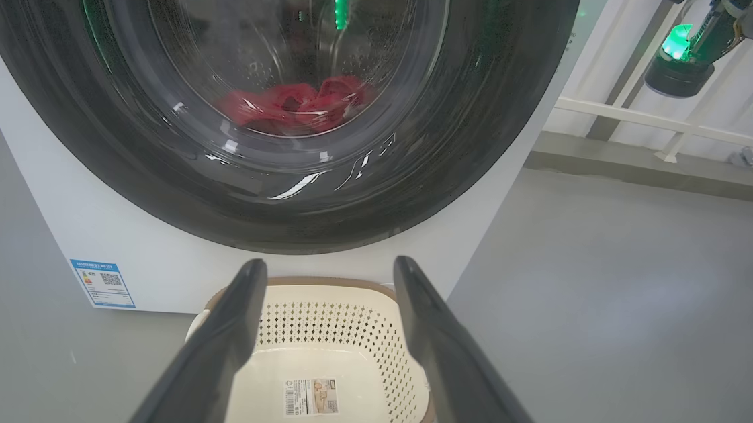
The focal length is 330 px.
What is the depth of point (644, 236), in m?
0.988
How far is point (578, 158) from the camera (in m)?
1.249
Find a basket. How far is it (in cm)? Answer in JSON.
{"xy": [331, 346], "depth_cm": 56.3}
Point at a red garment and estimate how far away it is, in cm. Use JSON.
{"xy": [295, 111], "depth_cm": 41.4}
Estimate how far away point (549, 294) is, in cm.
75.4
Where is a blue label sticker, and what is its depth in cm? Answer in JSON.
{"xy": [101, 278], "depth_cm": 49.5}
